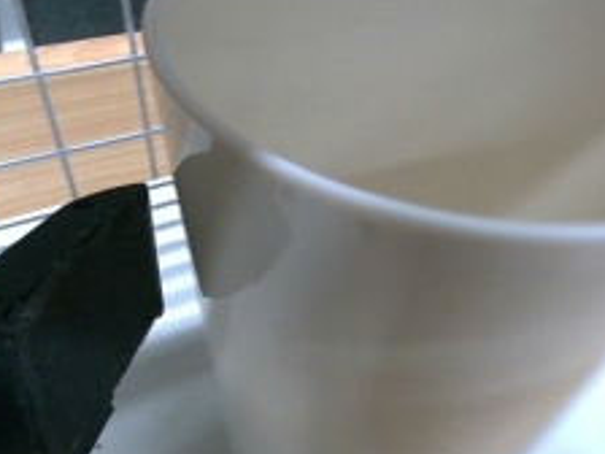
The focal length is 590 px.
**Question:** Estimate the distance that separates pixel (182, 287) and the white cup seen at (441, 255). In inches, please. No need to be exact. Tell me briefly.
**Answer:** approx 5 inches

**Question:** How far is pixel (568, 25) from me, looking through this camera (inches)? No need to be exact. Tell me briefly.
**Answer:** About 4 inches from the camera.

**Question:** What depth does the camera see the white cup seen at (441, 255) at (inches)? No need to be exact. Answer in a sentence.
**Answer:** It's 2 inches away.

